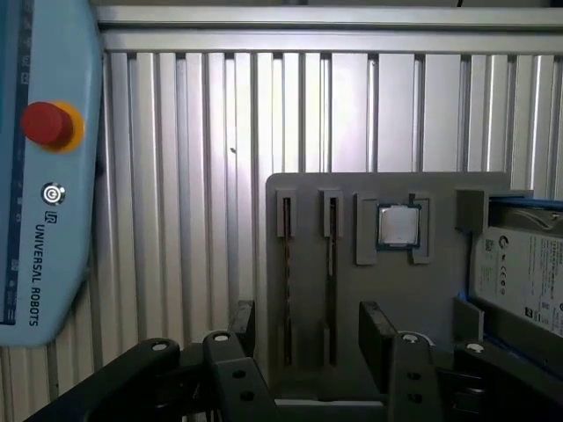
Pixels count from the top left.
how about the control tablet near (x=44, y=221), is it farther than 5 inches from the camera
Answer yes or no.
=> Yes.
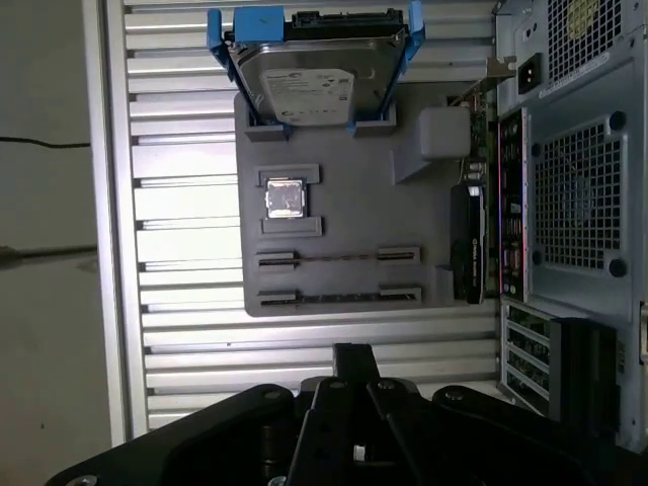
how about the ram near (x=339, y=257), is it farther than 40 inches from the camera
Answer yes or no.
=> No.
